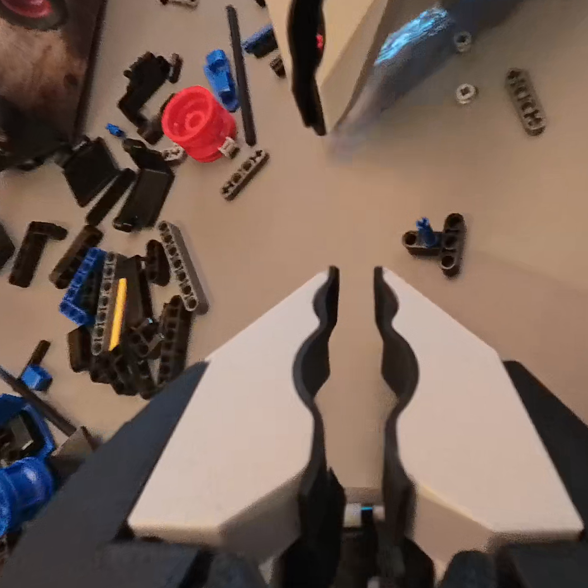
[request] quick check: the spot at (502,267) or the spot at (434,409) closer to cam? Answer in a sentence.
[reply] The closer one is the spot at (434,409).
[request] Identify whichever of the spot at (260,392) and the spot at (32,167) lies farther from the camera. Tell me briefly.
[reply] The spot at (32,167), by depth.
[request] How far does the camera sit from the spot at (362,175)? Answer in centimeters. Round it. Answer in a sentence.
[reply] Its depth is about 20cm.
